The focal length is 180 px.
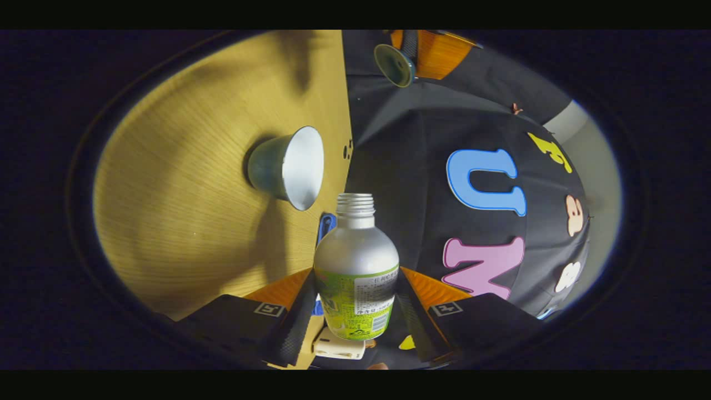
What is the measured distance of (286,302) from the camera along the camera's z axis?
8.9 cm

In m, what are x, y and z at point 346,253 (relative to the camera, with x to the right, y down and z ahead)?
(-0.003, 0.025, 0.111)

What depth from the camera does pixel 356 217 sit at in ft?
0.388

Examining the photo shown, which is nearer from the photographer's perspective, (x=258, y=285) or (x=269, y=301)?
(x=269, y=301)

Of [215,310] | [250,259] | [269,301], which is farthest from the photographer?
[250,259]

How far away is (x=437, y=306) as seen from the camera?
7.6cm

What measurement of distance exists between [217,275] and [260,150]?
0.103 metres

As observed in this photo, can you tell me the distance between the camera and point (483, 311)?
6.1 cm

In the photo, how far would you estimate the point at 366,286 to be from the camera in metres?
0.108

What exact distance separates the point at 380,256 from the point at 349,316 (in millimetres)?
57

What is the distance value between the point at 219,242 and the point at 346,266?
0.288 ft

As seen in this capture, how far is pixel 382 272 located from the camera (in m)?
0.110

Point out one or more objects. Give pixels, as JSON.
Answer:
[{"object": "teacup", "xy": [289, 166]}]

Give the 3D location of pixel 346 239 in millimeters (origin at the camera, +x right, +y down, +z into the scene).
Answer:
(-3, 16, 116)

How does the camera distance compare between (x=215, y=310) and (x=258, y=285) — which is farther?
(x=258, y=285)

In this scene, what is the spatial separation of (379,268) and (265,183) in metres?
0.098

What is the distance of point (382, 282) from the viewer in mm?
111

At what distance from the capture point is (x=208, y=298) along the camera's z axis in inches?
3.22
